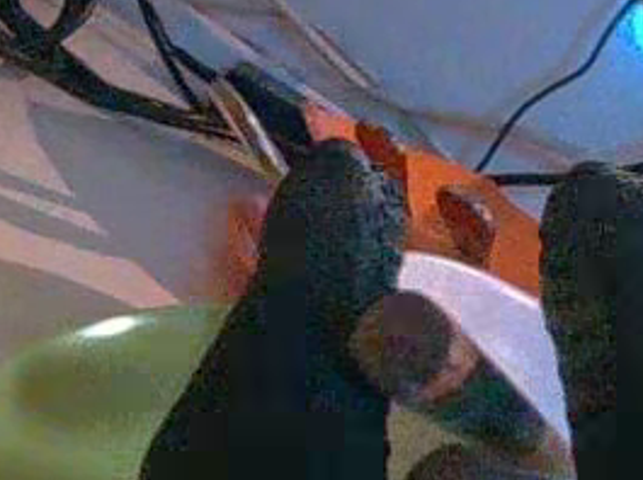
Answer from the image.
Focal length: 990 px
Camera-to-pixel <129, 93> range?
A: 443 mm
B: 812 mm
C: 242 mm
A: 443 mm

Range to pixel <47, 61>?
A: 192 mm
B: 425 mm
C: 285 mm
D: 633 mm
B: 425 mm

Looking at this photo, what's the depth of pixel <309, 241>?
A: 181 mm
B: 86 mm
B: 86 mm

